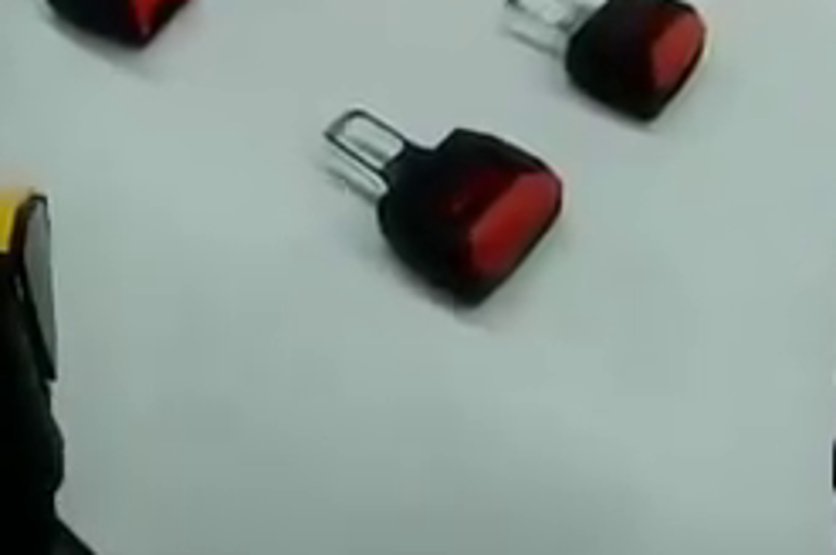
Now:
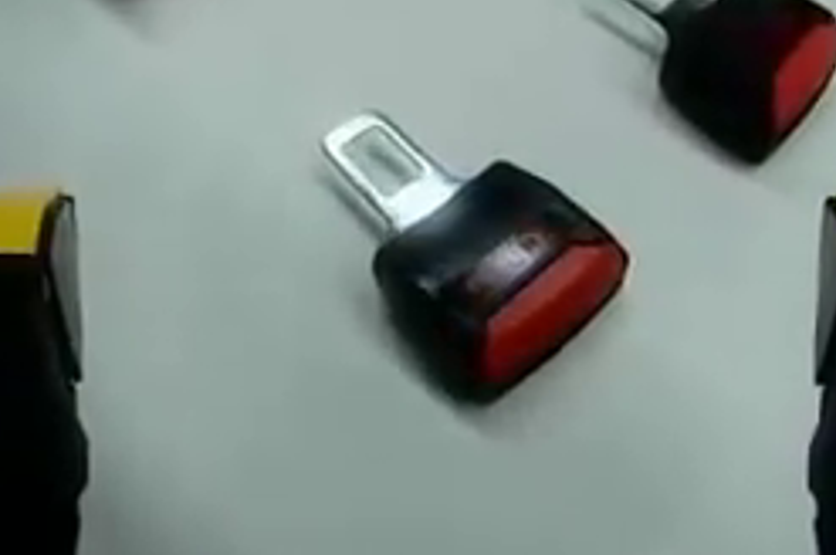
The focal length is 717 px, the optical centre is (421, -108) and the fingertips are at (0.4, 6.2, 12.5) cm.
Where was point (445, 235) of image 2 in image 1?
[429, 181]
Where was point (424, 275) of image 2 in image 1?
[418, 210]
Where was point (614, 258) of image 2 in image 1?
[553, 185]
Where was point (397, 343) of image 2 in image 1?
[397, 267]
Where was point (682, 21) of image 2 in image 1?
[577, 27]
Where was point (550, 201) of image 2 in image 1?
[498, 147]
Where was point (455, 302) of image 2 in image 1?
[445, 223]
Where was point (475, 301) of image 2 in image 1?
[460, 219]
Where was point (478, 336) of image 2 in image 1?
[465, 246]
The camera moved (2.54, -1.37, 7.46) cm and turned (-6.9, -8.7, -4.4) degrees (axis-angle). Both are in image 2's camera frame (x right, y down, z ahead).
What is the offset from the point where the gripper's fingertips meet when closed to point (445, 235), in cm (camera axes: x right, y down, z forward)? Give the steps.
Match in image 1: (429, 181)
Lens distortion: significant, but it mostly cancels in the depth
Without the rotation = (429, 181) rotated by (6.9, 8.7, 4.4) degrees = (518, 91)
Shift in y = 91 − 235 = -144 px
Pixels from centre = 91 − (-108) = 199 px
Depth = (focal length × move down − pixels from centre × move ahead) / shift = (717 × (-1.37) − 199 × 7.46) / (-144) = (-982.29 − 1484.54) / (-144) = -2466.83 / (-144) = 17.1 cm
Right of the camera ≈ 0.6 cm
Down from the camera ≈ 8.9 cm
From the fingertips = (right, down, depth) − fingertips = (0.6, 8.9, 17.1) − (0.4, 6.2, 12.5) = (0.2, 2.7, 4.6) cm
Is that point where the fingertips would close? no
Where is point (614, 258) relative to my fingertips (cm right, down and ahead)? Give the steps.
Match in image 1: (553, 185)
Lens distortion: too large to triangulate
Depth ≈ 15.5 cm
Right of the camera ≈ 4.7 cm
Down from the camera ≈ 9.0 cm
From the fingertips = (right, down, depth) − fingertips = (4.7, 9.0, 15.5) − (0.4, 6.2, 12.5) = (4.3, 2.8, 3.0) cm
Is that point where the fingertips would close? no
